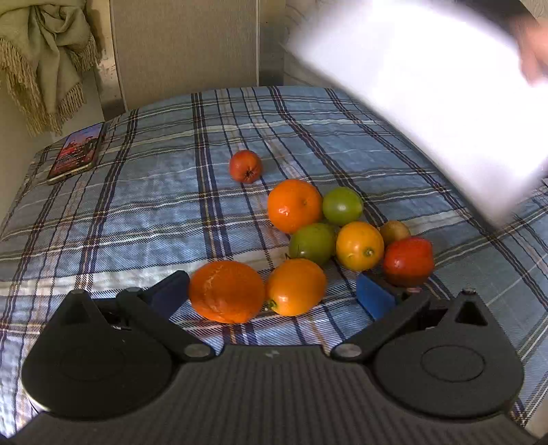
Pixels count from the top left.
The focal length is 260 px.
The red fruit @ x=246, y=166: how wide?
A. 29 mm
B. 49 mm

A

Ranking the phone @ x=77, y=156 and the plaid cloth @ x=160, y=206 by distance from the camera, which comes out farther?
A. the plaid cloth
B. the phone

B

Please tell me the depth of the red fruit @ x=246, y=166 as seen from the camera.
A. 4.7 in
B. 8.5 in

B

